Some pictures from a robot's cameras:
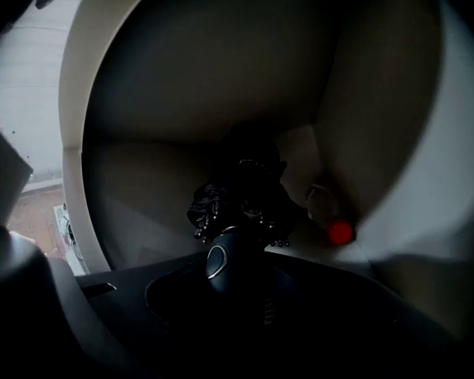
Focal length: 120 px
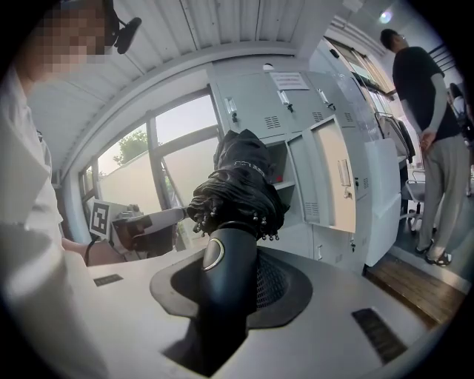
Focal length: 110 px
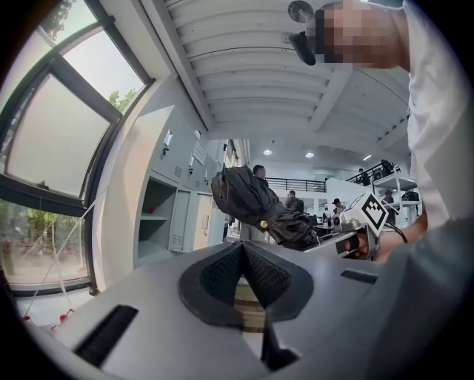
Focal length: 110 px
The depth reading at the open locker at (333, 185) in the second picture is 14.2 inches.
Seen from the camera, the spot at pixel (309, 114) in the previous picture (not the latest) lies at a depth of 19.9 inches.
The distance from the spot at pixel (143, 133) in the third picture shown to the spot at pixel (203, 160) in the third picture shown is 23.7 inches.
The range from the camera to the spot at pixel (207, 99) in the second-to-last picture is 51.0 inches.
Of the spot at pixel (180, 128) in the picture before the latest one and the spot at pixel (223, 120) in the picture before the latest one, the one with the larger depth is the spot at pixel (180, 128) in the picture before the latest one.
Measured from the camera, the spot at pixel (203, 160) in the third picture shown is 43.3 inches away.
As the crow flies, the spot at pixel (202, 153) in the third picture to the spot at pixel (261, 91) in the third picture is 54.4 inches.
